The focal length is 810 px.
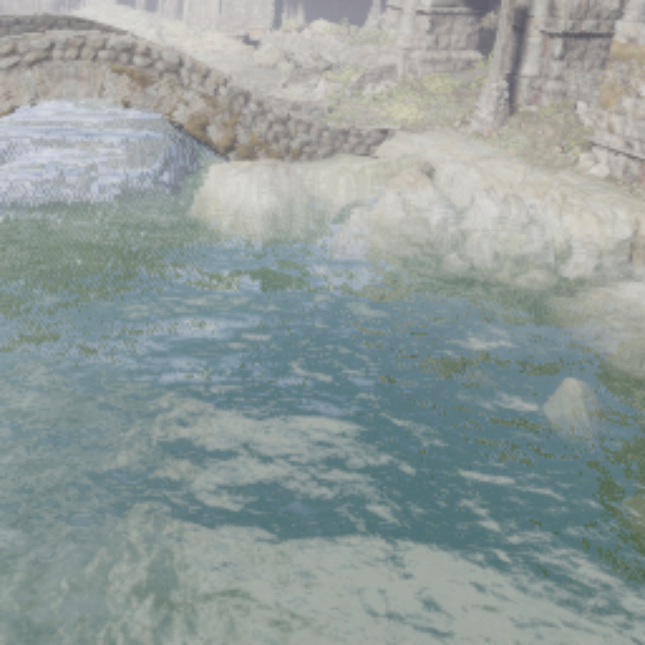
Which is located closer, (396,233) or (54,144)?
(396,233)

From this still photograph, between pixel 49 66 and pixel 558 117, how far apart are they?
14579 mm

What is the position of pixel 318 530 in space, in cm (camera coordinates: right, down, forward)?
(-16, 256, 1144)

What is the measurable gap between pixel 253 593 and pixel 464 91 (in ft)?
69.5

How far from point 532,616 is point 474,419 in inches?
143

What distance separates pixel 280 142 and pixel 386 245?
512cm

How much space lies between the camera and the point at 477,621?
10452mm

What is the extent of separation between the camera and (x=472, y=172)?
72.3ft

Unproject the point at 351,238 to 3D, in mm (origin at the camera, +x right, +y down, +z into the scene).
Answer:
(604, -2054, 19319)

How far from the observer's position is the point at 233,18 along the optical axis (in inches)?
1980

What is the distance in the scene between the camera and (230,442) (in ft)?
42.4

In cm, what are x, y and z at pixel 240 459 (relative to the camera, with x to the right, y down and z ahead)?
(-129, 192, 1255)

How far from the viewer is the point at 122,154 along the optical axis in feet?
85.7

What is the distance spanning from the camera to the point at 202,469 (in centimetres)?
1223

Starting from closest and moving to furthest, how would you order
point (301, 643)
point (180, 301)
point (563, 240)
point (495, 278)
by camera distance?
1. point (301, 643)
2. point (180, 301)
3. point (495, 278)
4. point (563, 240)

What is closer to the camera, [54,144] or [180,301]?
[180,301]

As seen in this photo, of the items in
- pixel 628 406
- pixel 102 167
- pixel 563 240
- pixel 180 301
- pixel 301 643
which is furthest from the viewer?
pixel 102 167

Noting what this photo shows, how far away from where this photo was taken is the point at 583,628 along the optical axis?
10520 millimetres

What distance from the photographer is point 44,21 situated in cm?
2062

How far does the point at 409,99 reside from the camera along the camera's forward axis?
27779 mm

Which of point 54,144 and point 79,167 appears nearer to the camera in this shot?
point 79,167

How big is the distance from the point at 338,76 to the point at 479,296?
53.7 ft

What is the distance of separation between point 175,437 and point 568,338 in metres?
7.43
